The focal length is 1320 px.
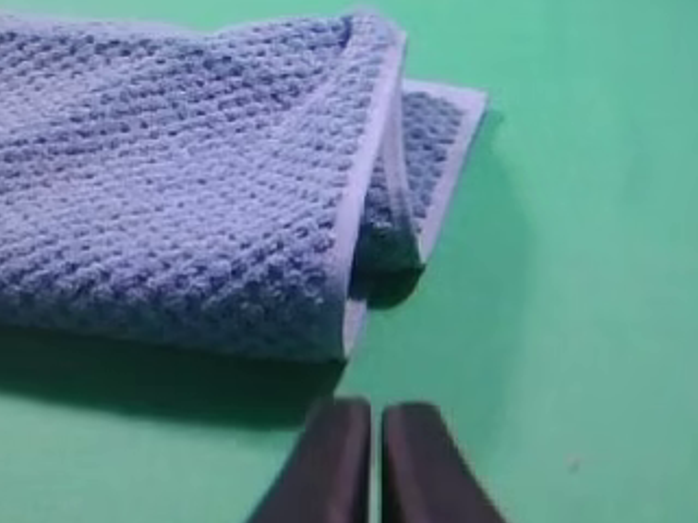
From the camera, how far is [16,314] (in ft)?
1.172

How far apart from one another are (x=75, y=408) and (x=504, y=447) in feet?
0.383

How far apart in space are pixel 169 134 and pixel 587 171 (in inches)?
5.98

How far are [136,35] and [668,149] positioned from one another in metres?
0.207

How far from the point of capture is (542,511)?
1.131 feet

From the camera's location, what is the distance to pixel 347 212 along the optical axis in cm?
35.5

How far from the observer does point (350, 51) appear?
19.17 inches

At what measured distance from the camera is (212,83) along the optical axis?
19.23 inches

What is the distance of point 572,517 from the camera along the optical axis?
344 millimetres

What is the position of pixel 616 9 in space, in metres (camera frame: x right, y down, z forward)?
(0.120, -0.114, 0.597)

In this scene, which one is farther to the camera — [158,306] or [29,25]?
[29,25]

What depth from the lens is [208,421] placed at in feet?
1.178

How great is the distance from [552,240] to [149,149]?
140 mm

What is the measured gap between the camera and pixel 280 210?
368 millimetres

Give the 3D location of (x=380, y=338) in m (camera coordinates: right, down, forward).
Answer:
(0.009, 0.023, 0.392)

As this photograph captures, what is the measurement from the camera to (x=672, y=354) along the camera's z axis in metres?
0.398

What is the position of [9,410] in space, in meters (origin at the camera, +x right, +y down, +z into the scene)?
(-0.091, 0.040, 0.356)

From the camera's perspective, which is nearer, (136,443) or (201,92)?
(136,443)

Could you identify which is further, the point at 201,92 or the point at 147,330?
the point at 201,92

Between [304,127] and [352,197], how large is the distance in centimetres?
8.6
